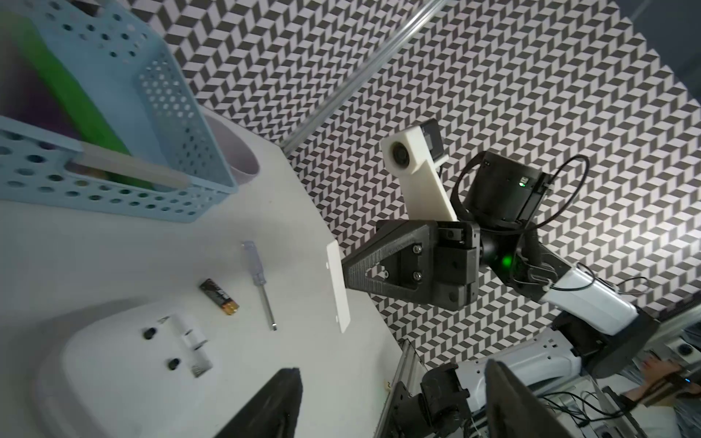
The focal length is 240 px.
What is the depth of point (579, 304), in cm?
34.2
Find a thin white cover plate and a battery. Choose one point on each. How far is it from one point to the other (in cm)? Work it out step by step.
Thin white cover plate: at (338, 288), depth ≈ 17.4 cm
Battery: at (220, 298), depth ≈ 31.1 cm
Difference in the image plane ≈ 17.3 cm
Depth difference = 31.1 - 17.4 = 13.7 cm
Straight-line distance = √(difference in the image plane² + depth difference²) = √(17.3² + 13.7²) = 22.1 cm
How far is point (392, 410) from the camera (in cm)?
47.2
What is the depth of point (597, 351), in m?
0.37
